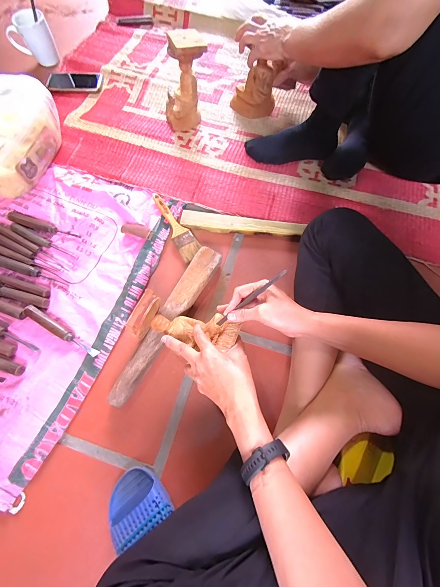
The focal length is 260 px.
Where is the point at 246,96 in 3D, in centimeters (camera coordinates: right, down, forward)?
(6.7, -50.9, 68.6)

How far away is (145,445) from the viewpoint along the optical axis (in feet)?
1.456

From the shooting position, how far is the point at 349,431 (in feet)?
1.225

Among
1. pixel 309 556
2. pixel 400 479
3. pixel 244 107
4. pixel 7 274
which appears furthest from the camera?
pixel 244 107

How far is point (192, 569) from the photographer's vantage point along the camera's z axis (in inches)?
10.50

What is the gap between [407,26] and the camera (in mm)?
352

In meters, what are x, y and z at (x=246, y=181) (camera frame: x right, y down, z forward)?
(0.065, -0.272, 0.645)

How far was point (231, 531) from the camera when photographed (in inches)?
11.34

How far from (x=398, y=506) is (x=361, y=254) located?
34.0 centimetres

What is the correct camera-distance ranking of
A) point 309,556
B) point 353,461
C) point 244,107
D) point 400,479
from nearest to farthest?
point 309,556 → point 400,479 → point 353,461 → point 244,107

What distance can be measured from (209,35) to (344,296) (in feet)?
3.125

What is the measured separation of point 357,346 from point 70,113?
2.913 ft

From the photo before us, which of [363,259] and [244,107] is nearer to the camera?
[363,259]

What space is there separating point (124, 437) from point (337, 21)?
0.725 metres

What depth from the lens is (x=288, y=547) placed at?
0.255 meters

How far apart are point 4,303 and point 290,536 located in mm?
601

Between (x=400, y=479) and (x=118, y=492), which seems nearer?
(x=400, y=479)

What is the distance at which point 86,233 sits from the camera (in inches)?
22.82

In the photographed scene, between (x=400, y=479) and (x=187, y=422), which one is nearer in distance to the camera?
(x=400, y=479)

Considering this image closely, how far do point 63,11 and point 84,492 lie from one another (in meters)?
1.395

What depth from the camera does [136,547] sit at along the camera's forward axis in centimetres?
28.8

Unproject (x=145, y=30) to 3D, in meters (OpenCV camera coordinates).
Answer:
(-0.244, -0.861, 0.868)

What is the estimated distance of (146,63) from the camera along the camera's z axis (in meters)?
0.816
